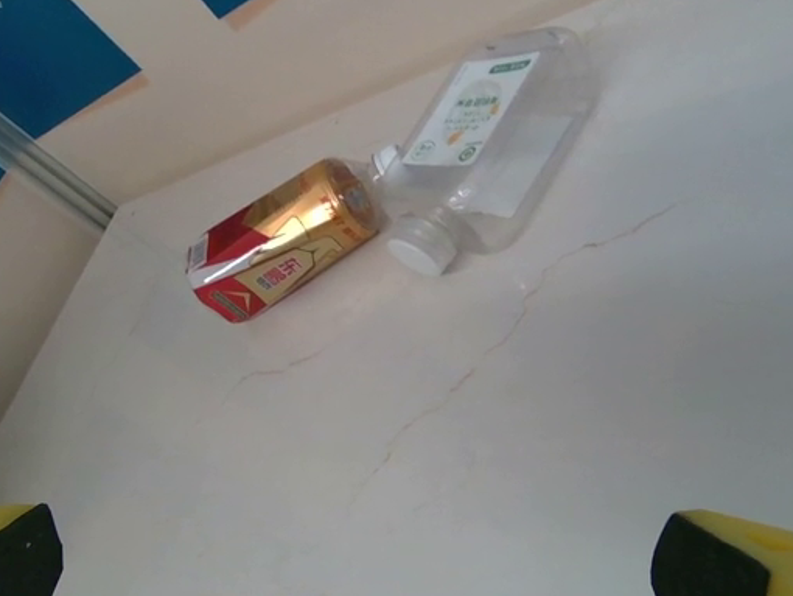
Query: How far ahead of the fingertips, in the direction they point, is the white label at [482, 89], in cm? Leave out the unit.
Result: 33.4
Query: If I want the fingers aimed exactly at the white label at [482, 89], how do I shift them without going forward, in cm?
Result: right by 8.0; up by 2.9
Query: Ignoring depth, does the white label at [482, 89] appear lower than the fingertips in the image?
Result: no
